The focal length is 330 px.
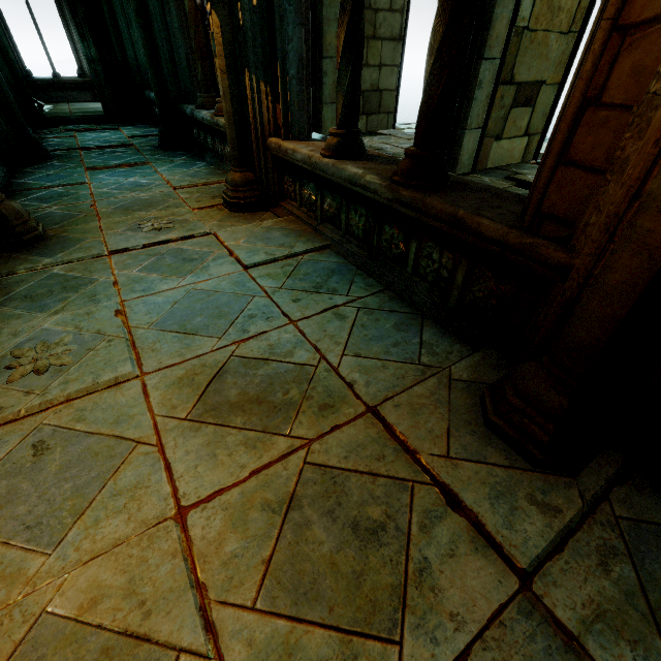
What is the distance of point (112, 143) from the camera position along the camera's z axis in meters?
7.04

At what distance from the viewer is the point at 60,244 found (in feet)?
10.6

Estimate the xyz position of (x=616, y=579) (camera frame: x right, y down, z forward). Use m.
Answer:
(1.05, 0.92, 1.22)

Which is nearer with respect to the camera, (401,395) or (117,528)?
(117,528)

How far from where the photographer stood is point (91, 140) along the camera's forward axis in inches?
282

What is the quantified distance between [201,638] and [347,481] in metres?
0.72

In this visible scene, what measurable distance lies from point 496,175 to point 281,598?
6.64m

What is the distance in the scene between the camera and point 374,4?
739 centimetres

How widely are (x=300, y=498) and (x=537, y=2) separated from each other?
6.99m

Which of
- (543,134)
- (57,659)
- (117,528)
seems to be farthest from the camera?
(543,134)

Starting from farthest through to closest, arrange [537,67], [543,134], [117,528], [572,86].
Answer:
[543,134], [537,67], [572,86], [117,528]

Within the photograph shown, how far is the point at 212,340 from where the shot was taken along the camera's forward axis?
2.21m

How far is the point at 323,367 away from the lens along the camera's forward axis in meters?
2.04

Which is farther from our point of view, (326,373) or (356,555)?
(326,373)

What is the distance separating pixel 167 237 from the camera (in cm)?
339

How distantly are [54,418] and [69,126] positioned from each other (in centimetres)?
1047

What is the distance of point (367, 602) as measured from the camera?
1154mm

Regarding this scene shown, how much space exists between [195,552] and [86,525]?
0.47 m

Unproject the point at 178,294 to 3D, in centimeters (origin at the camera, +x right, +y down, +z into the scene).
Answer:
(-121, -28, 263)

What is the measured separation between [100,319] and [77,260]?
3.81 feet

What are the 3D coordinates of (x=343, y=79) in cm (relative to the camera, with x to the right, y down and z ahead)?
(10, -202, 265)

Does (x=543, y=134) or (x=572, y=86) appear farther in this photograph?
(x=543, y=134)

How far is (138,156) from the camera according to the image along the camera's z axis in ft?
20.0
